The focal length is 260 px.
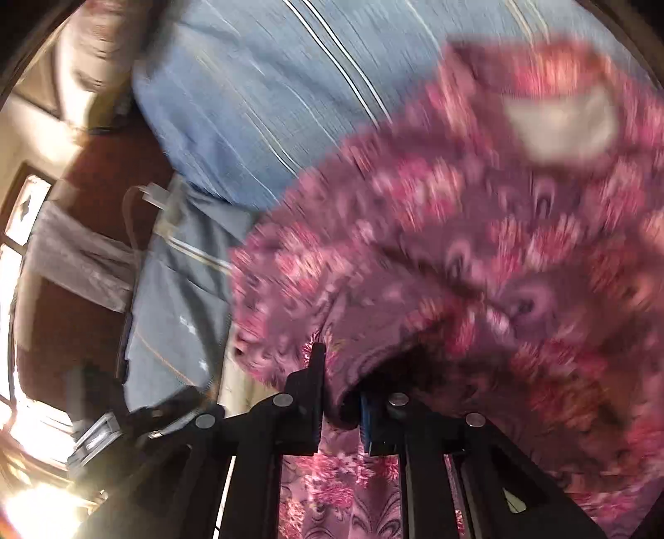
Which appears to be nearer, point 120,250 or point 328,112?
point 328,112

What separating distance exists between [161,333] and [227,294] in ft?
0.481

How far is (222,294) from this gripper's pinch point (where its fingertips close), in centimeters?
28.7

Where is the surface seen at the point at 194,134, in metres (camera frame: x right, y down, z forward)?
(-0.216, -0.227, 0.295)

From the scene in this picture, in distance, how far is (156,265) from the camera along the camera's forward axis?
38.4cm

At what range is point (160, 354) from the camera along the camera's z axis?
0.343 m

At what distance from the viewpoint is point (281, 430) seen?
6.7 centimetres

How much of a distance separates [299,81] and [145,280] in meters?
0.436

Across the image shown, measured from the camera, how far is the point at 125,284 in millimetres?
418

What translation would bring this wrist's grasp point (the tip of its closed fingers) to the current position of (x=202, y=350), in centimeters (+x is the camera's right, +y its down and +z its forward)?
(-20.4, 6.5, 21.2)

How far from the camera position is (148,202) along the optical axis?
0.415 meters

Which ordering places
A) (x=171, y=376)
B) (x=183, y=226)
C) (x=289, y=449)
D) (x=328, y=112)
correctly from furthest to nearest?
(x=183, y=226) → (x=171, y=376) → (x=328, y=112) → (x=289, y=449)

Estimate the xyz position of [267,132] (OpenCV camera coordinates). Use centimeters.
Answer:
(-7.8, -17.4, 24.7)

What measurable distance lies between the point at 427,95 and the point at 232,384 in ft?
1.241

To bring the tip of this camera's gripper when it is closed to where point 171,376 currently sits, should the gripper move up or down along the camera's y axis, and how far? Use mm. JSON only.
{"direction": "down", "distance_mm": 115}

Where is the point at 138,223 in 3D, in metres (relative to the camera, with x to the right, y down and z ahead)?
(-0.426, -0.131, 0.417)

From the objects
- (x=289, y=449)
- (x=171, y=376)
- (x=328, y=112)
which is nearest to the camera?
(x=289, y=449)

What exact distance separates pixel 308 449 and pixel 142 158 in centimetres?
62.1

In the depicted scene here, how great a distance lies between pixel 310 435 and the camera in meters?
0.066

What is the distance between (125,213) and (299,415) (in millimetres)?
582

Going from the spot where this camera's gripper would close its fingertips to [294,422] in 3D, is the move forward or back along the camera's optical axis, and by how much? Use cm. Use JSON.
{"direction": "back", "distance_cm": 5.9}

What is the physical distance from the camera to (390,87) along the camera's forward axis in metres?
0.155

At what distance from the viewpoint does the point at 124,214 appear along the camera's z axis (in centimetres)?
39.3

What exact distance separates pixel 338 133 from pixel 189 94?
240 millimetres

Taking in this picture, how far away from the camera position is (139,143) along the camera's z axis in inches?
14.75

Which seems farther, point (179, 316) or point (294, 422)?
point (179, 316)
